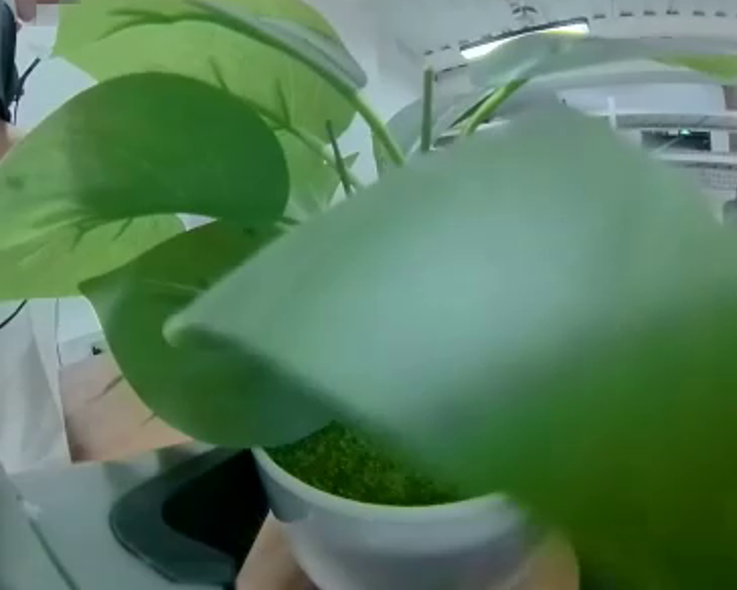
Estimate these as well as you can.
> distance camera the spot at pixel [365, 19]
2138 mm
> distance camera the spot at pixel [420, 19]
2432 mm
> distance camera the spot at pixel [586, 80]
2511 mm
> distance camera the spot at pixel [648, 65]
1948 mm
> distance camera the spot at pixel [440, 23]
2486 mm
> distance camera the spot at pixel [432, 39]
2807 mm
